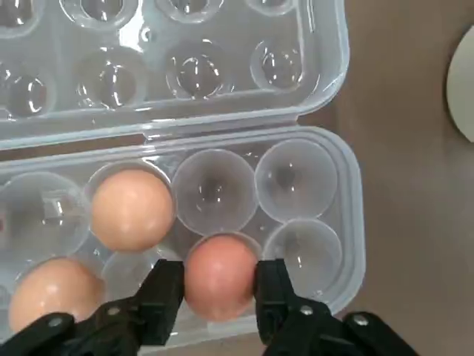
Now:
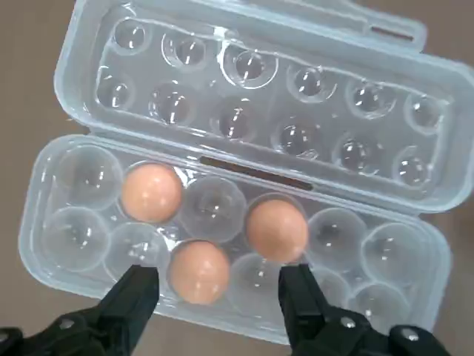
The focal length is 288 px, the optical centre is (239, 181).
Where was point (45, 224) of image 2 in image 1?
out of view
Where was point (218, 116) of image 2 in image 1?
out of view
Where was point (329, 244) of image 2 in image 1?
[218, 199]
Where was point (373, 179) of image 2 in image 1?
[235, 97]
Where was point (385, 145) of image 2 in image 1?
[235, 49]
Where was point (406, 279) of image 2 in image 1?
[324, 204]
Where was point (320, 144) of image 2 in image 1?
[150, 79]
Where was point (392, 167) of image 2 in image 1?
[252, 74]
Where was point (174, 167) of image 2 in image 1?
out of view
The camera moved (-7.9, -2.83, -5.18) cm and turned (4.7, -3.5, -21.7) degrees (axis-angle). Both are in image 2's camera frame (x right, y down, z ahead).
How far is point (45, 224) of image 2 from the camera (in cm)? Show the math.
Same point in image 1: out of view, so can't triangulate
Depth by eye ≈ 20.8 cm
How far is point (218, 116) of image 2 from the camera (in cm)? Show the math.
Same point in image 1: out of view, so can't triangulate
Depth by eye ≈ 21.6 cm
